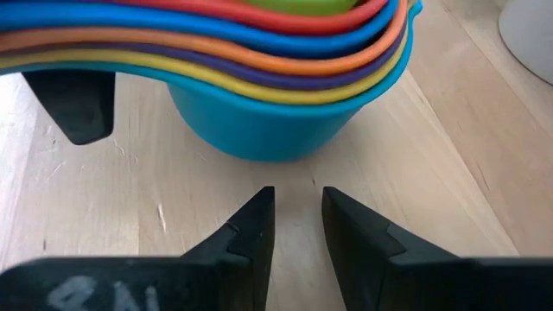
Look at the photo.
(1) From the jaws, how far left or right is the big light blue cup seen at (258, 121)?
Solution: I'd say 0.6 in to the left.
